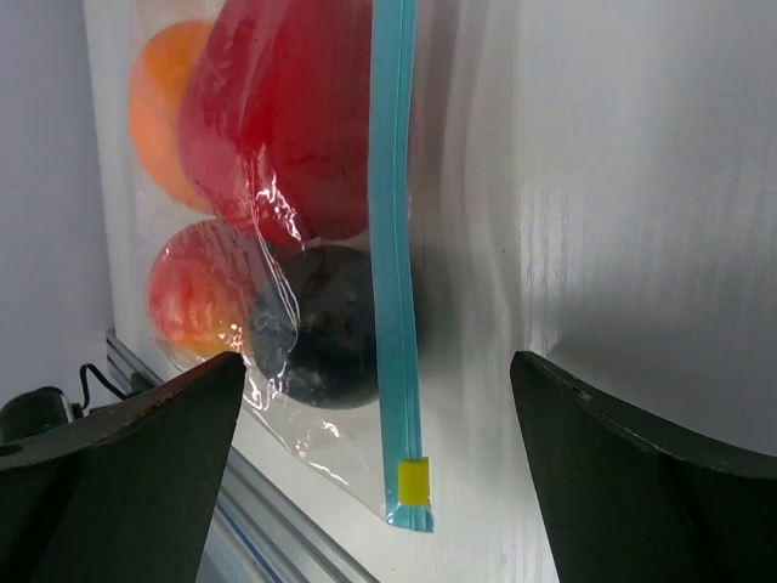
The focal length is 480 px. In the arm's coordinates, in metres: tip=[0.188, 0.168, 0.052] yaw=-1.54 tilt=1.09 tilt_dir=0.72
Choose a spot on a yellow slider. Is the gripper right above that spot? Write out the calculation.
Yellow slider: at (414, 481)
Where the gripper would land: (397, 355)
Offset right in the image ≈ 0.007 m
Offset up in the image ≈ -0.041 m
Image right, in the arm's axes = (cos(yaw), sin(yaw)) = (cos(-1.54), sin(-1.54)) = (0.031, -1.000)
Image up, in the arm's axes = (-sin(yaw), cos(yaw)) = (1.000, 0.031)
Move = offset right × image right + offset up × image up = 0.007 × (0.031, -1.000) + (-0.041) × (1.000, 0.031) = (-0.041, -0.008) m
Target = tip + move = (0.188, 0.168) + (-0.041, -0.008) = (0.147, 0.160) m
Distance to move = √((-0.041)² + (-0.008)²) = 0.042 m
Lined up (within 0.02 m)? 0.042 ≥ 0.02, so no
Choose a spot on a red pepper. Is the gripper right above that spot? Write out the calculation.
Red pepper: at (285, 122)
Where the gripper would land: (397, 355)
Offset right in the image ≈ -0.030 m
Offset up in the image ≈ 0.076 m
Image right, in the arm's axes = (cos(yaw), sin(yaw)) = (cos(-1.54), sin(-1.54)) = (0.031, -1.000)
Image up, in the arm's axes = (-sin(yaw), cos(yaw)) = (1.000, 0.031)
Move = offset right × image right + offset up × image up = -0.030 × (0.031, -1.000) + 0.076 × (1.000, 0.031) = (0.075, 0.032) m
Target = tip + move = (0.188, 0.168) + (0.075, 0.032) = (0.263, 0.200) m
Distance to move = √(0.075² + 0.032²) = 0.082 m
Lined up (within 0.02 m)? 0.082 ≥ 0.02, so no
